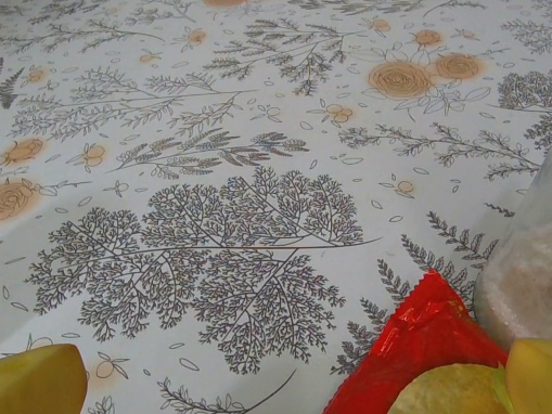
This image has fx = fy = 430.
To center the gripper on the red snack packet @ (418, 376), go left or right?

Right, that's it.

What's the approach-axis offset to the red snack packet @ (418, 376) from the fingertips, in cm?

3.1 cm in the pointing direction.

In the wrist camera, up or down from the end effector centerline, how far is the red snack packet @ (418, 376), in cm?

Moving 3.8 cm down aligns it.

